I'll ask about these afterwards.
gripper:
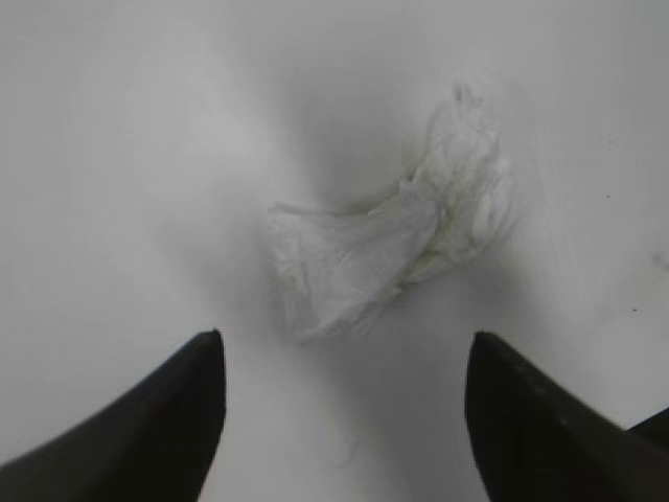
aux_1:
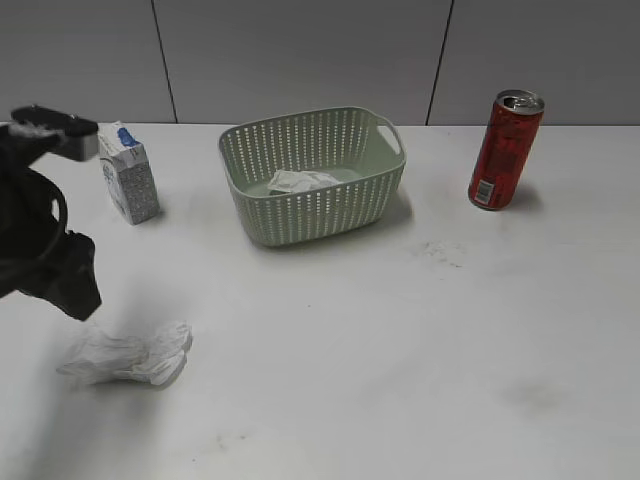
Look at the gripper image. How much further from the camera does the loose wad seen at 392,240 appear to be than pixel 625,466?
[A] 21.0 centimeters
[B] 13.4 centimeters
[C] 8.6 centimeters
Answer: B
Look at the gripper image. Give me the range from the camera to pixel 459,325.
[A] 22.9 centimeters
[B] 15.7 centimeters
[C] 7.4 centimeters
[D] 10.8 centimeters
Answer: A
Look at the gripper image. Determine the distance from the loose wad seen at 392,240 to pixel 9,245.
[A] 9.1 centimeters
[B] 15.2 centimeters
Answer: B
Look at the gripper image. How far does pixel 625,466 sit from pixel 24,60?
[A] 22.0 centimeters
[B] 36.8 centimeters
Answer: A
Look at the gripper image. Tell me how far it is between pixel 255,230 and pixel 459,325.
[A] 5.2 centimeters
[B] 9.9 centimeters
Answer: B
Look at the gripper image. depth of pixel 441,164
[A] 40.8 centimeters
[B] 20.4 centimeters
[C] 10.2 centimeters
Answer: B
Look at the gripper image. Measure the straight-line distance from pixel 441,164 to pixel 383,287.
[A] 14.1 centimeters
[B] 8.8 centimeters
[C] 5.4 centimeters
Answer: C
